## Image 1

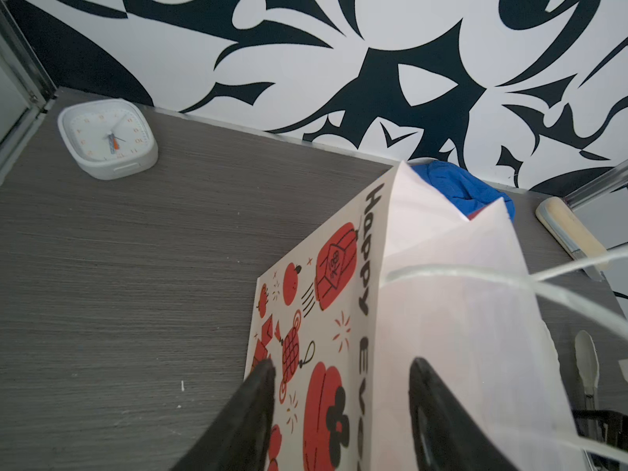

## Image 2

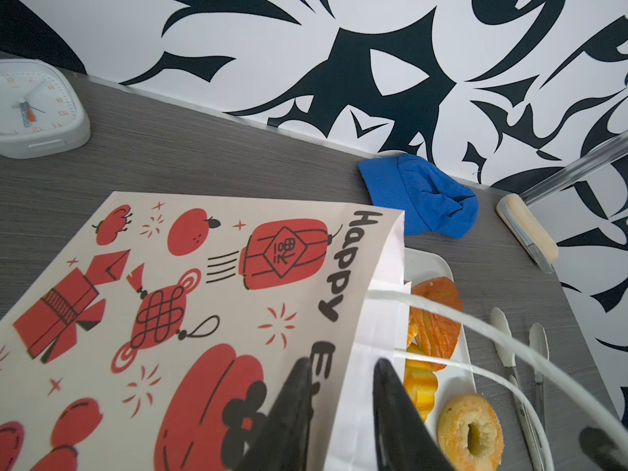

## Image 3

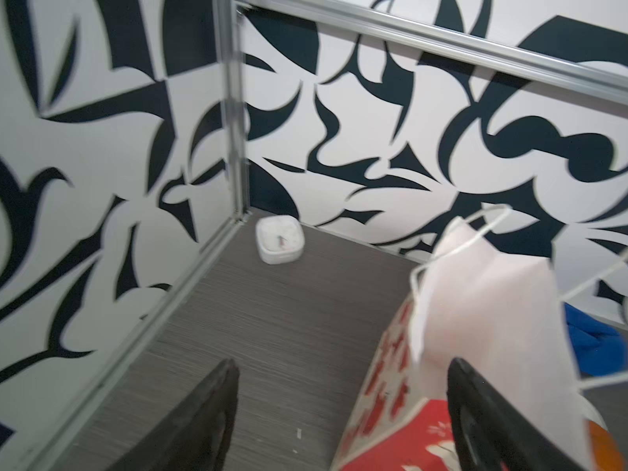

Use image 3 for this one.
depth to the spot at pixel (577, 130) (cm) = 40
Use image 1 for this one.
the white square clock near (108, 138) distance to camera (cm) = 37
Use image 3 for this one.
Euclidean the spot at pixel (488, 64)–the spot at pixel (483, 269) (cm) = 30
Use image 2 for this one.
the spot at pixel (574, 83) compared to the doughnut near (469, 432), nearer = doughnut near (469, 432)
